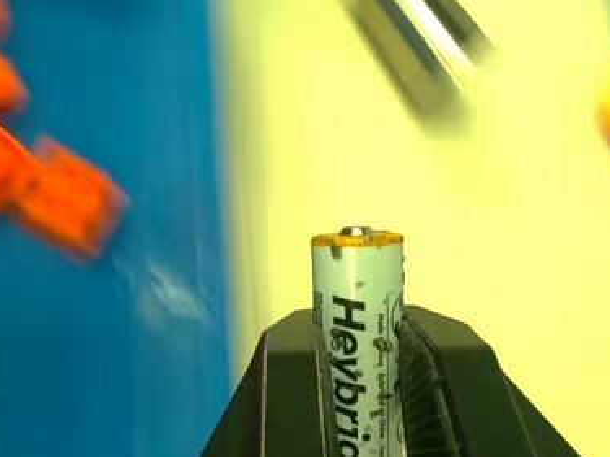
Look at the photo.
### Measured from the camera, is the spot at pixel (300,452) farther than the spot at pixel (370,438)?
no

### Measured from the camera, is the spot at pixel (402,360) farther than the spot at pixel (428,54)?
no

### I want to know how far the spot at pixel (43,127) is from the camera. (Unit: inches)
The camera is 10 inches from the spot at pixel (43,127).

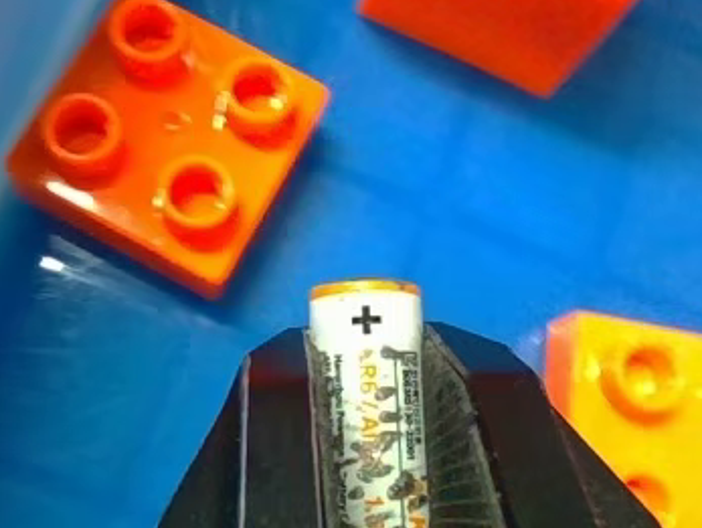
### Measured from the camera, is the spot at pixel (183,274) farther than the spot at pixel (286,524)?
yes

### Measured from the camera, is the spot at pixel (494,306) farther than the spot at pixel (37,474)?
yes

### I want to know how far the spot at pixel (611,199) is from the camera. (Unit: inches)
The camera is 5 inches from the spot at pixel (611,199).

